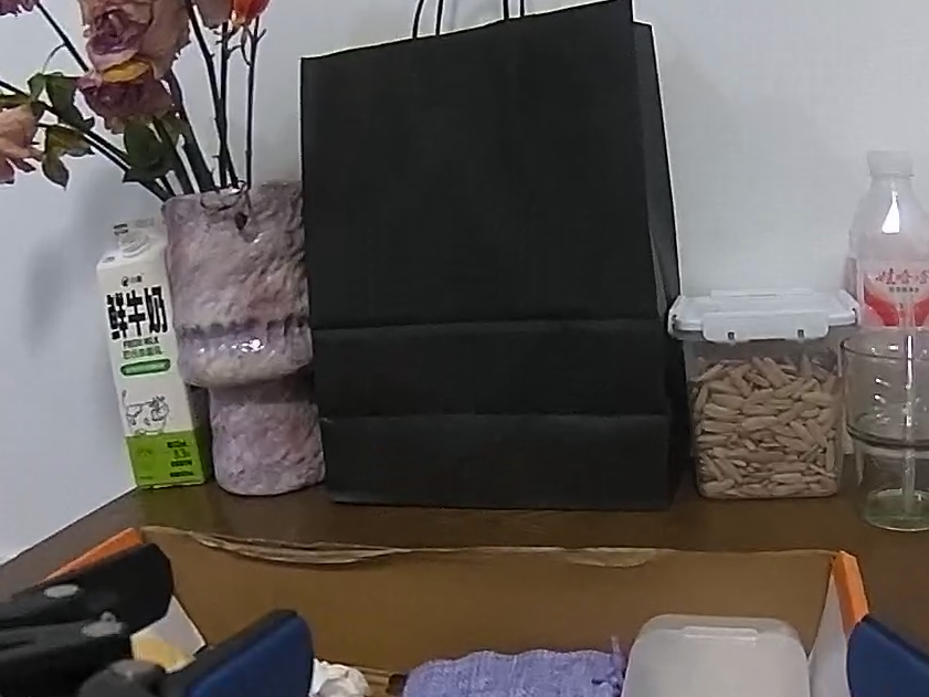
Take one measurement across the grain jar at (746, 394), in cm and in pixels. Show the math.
Physical size: about 9.6 cm
Edge pixels: (689, 396), (841, 393)
Size in the image = sqrt((841 - 689)^2 + (396 - 393)^2) = 152 px
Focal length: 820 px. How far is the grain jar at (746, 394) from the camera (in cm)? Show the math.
Depth = focal length * physical size / size in the image = 820 * 9.6 / 152 = 51.8 cm
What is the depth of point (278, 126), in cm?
64.1
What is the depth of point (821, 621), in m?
0.294
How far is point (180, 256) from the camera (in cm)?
56.3
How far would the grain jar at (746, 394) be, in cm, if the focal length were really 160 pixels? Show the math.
Depth = focal length * physical size / size in the image = 160 * 9.6 / 152 = 10.1 cm
